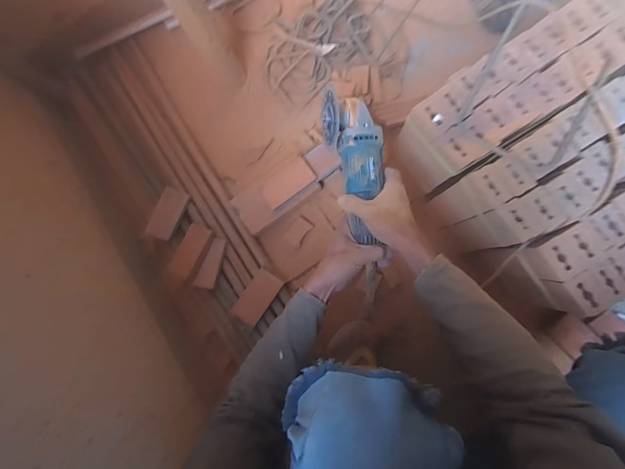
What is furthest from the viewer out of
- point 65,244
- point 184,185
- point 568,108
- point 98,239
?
point 184,185

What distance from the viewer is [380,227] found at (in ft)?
1.369

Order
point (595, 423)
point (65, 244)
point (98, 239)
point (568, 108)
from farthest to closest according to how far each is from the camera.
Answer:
1. point (98, 239)
2. point (65, 244)
3. point (568, 108)
4. point (595, 423)

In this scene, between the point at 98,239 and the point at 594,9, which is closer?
the point at 594,9

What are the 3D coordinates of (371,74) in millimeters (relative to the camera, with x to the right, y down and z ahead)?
(140, -381, 702)

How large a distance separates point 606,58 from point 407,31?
1.383 feet

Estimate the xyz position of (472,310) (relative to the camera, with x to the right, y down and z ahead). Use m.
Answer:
(0.191, 0.091, 0.351)

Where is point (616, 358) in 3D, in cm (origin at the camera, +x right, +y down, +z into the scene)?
(36.0, 14.7, 34.9)

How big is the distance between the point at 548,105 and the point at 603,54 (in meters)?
0.111

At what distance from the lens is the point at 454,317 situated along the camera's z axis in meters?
0.367

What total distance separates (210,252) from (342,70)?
1.766 ft

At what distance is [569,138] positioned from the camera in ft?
1.472

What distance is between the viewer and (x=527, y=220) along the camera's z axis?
446 mm

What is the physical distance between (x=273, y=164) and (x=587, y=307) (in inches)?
25.38

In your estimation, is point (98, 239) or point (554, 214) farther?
point (98, 239)

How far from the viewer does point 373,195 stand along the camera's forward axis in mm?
444

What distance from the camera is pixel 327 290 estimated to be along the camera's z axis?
444 millimetres

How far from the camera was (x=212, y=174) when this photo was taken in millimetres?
727

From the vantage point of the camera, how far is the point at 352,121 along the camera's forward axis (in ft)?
1.462

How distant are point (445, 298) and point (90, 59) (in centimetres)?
99.9

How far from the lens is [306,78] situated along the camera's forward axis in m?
0.744

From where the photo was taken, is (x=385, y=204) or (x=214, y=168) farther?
(x=214, y=168)

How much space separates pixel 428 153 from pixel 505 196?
0.141 meters
